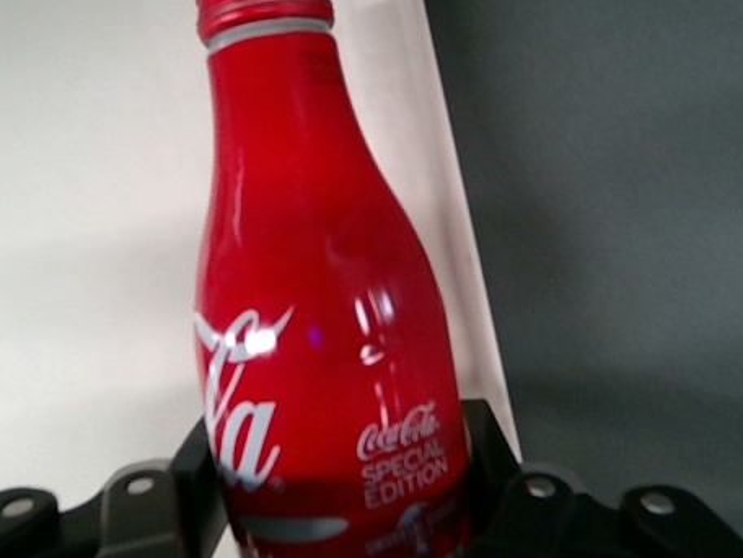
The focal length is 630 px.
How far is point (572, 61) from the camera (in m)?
0.172
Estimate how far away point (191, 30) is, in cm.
19.8
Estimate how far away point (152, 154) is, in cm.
20.6
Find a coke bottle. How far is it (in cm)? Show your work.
Pixel: (320, 305)
Opposite edges: (198, 288), (423, 249)
Size in the image = sqrt((423 - 198)**2 + (288 - 249)**2) = 228 px
Real size ~ 4.2 cm
Depth = focal length * real size / size in the image = 630 * 4.2 / 228 = 11.6 cm
